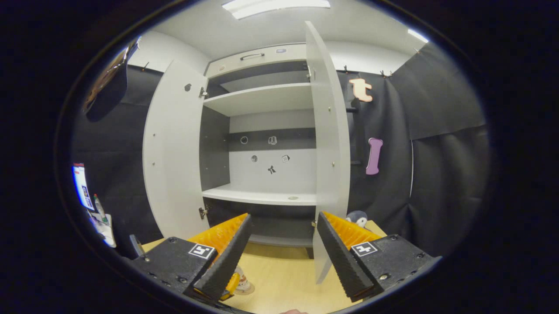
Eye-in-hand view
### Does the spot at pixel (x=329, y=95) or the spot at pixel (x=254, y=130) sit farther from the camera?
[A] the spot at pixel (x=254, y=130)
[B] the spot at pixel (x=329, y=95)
[A] the spot at pixel (x=254, y=130)

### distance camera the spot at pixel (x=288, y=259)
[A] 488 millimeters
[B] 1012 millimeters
[A] 488 millimeters

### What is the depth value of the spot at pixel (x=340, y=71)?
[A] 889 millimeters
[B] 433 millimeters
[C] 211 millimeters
[A] 889 millimeters

